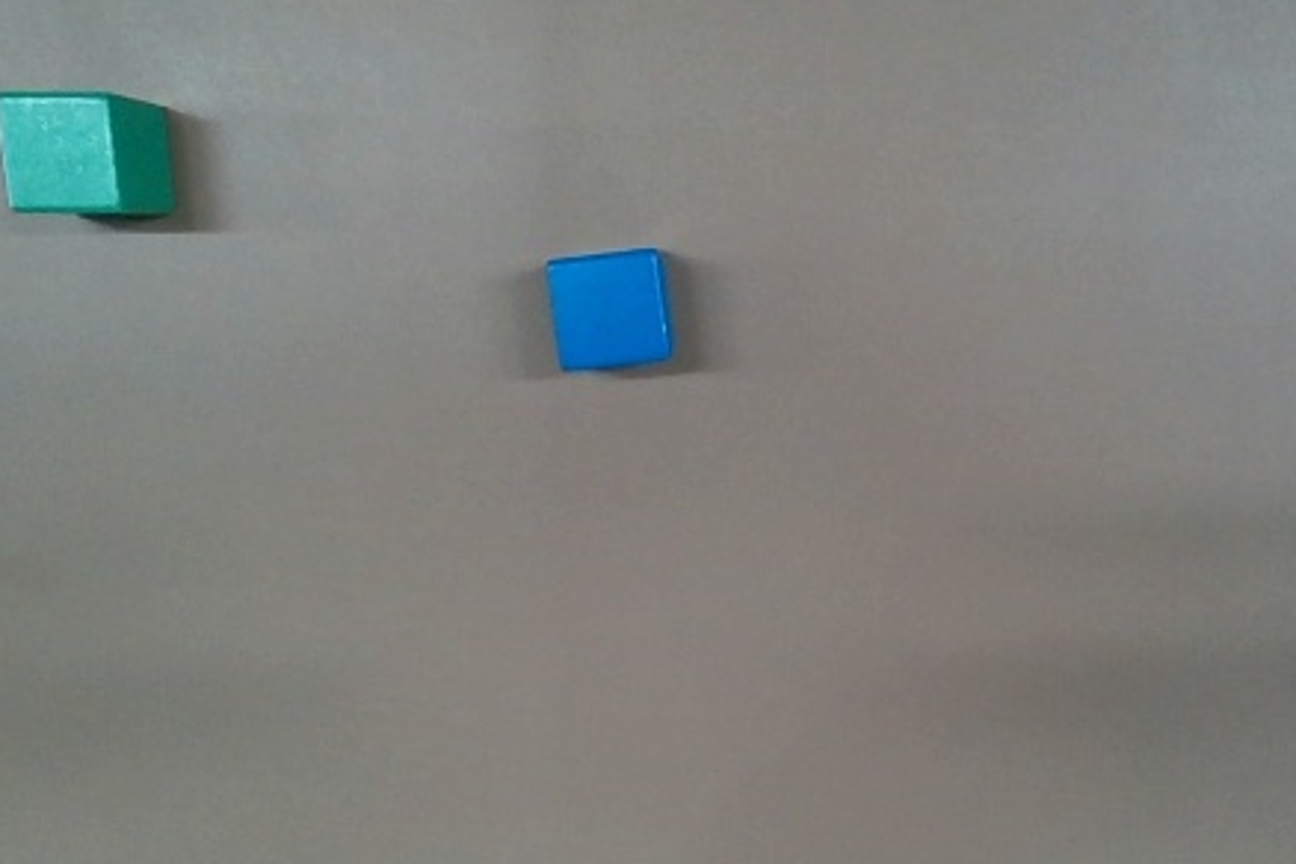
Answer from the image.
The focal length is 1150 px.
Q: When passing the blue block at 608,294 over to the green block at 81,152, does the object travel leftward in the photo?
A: Yes.
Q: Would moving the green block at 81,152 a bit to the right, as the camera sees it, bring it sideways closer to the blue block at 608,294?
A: Yes.
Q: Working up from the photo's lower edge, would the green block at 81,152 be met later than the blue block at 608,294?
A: Yes.
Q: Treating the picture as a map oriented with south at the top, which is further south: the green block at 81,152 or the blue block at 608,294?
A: The green block.
